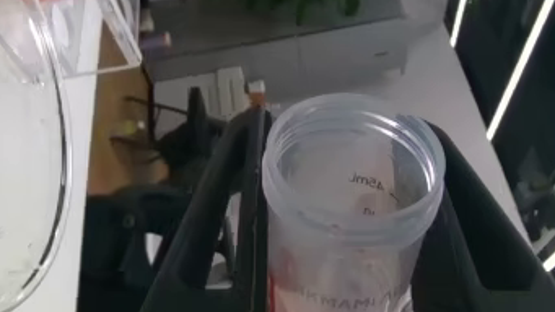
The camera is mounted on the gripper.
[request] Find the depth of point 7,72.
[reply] 31.6 centimeters
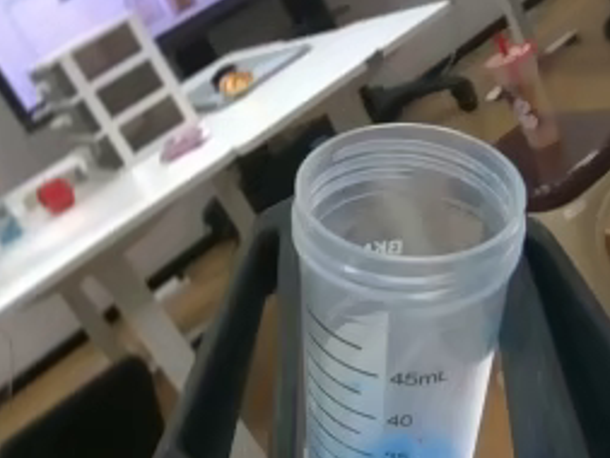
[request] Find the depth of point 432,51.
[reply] 378.6 centimeters
